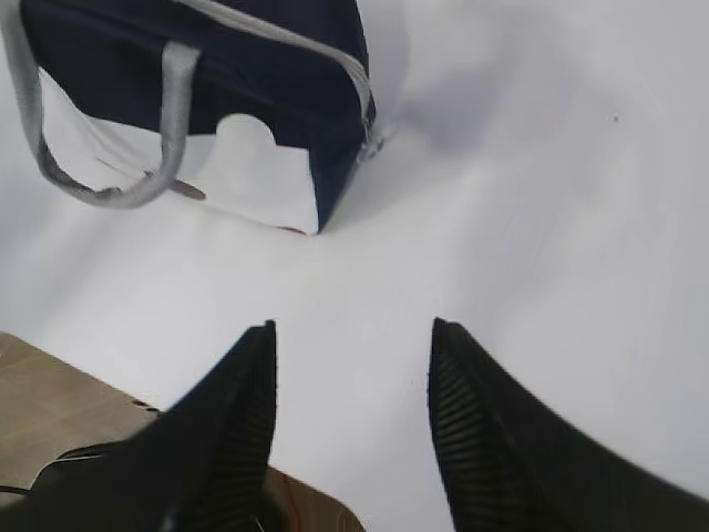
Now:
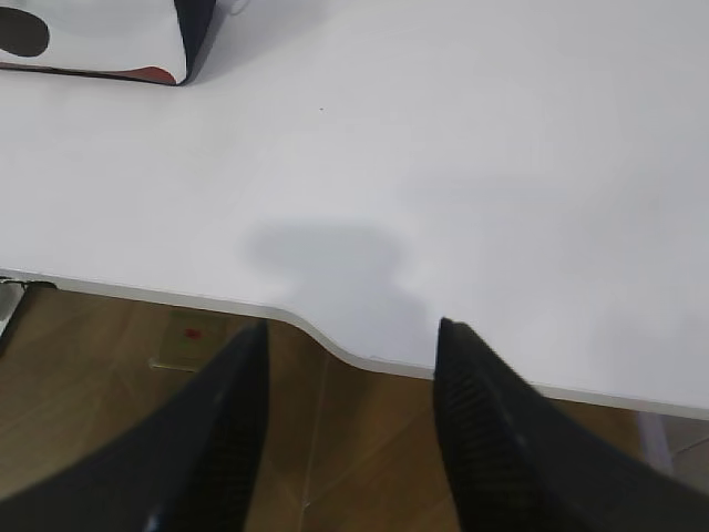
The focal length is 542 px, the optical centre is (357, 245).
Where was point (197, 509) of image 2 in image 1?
on the gripper
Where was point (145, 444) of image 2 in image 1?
on the gripper
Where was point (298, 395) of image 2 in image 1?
hidden
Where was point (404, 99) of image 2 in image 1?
[510, 295]
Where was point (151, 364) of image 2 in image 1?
hidden
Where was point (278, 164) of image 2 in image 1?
[372, 348]
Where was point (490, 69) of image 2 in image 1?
[613, 274]
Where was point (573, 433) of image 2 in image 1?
on the gripper
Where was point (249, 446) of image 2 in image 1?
on the gripper
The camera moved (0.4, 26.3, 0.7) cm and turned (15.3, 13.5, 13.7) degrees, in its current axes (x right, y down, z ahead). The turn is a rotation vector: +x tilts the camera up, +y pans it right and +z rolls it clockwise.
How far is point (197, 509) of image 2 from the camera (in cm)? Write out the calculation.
Match in image 1: it moves with the camera, so can't triangulate
Estimated depth ≈ 6.9 cm
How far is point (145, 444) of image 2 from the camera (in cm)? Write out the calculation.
Match in image 1: it moves with the camera, so can't triangulate
Estimated depth ≈ 7.4 cm
